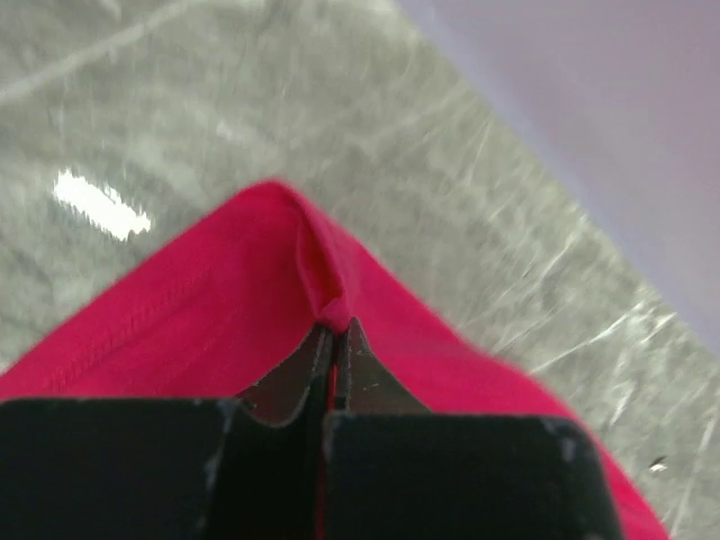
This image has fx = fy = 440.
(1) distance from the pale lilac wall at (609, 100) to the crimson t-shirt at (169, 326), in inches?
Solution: 9 in
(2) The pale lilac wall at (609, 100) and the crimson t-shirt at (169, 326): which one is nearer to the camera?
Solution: The crimson t-shirt
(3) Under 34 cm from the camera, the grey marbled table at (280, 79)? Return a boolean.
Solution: True
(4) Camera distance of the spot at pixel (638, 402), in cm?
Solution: 29 cm
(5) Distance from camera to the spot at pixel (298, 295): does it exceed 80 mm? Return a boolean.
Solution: True
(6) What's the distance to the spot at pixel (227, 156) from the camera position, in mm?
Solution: 179 mm
